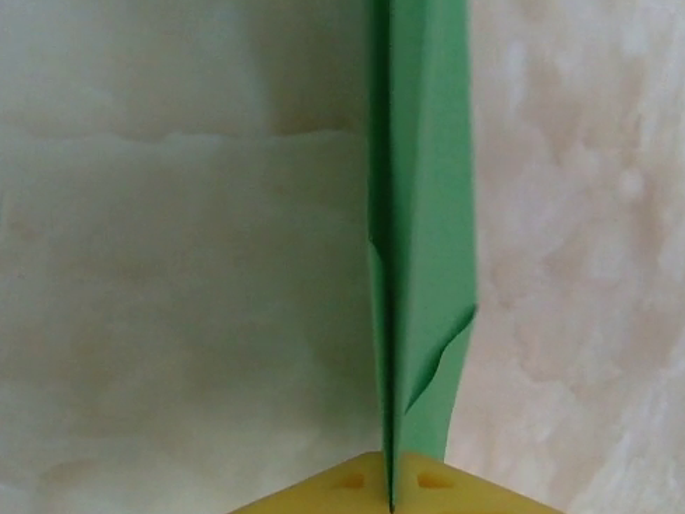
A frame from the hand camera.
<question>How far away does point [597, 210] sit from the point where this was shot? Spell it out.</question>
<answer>One hundred ninety millimetres</answer>
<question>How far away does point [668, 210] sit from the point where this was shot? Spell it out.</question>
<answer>Two hundred twenty-three millimetres</answer>
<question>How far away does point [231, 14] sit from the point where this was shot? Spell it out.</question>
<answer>One hundred seven millimetres</answer>
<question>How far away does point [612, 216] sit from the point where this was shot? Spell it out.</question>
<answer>One hundred ninety-six millimetres</answer>
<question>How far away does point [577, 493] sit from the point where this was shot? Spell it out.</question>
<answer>Two hundred seven millimetres</answer>
